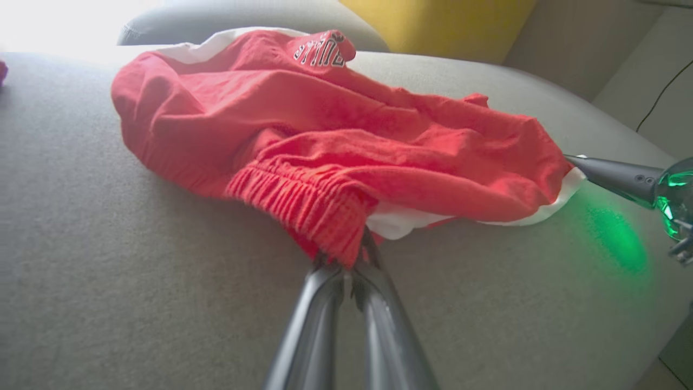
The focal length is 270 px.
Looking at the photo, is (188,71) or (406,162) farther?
(188,71)

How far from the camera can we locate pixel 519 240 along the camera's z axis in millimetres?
192

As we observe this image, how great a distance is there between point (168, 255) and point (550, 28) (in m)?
0.892

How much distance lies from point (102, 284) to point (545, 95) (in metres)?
0.617

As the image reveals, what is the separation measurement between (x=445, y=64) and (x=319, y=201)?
47.1cm

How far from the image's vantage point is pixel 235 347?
11.3 cm

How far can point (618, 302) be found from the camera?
19.3 cm

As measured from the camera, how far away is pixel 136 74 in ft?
0.492

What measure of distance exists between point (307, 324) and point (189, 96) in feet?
0.446

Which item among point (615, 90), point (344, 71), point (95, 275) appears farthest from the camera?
point (615, 90)

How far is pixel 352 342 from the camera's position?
122 millimetres

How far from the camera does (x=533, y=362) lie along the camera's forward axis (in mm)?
149

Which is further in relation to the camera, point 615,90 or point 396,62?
point 615,90

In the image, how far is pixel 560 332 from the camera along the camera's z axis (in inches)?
6.44

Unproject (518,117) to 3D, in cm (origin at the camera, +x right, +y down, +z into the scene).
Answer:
(15.0, -7.8, 22.7)

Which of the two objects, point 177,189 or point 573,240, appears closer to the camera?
point 177,189

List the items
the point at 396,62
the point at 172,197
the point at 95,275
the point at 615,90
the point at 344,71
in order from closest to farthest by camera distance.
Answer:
1. the point at 95,275
2. the point at 172,197
3. the point at 344,71
4. the point at 396,62
5. the point at 615,90

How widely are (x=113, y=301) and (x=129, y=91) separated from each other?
109 mm

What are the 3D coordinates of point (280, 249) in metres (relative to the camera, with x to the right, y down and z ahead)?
(-0.036, 0.023, 0.143)

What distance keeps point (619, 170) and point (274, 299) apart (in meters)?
0.266

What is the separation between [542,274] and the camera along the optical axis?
7.15 inches

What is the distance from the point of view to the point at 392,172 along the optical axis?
100 mm

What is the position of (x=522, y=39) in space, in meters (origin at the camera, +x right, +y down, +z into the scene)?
(0.466, -0.441, 0.676)
